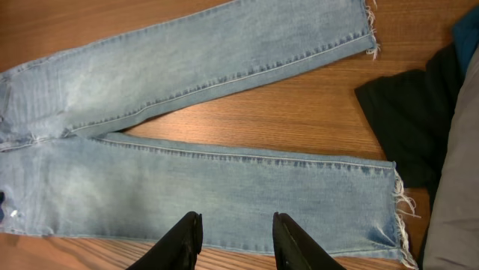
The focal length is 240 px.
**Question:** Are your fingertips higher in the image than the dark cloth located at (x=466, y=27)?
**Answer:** no

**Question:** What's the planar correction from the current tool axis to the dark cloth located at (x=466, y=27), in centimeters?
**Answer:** 28.1 to the right / 6.7 up

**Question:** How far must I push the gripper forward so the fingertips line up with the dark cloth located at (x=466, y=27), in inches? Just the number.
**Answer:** 10.1

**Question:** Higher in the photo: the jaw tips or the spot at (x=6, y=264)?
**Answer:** the jaw tips

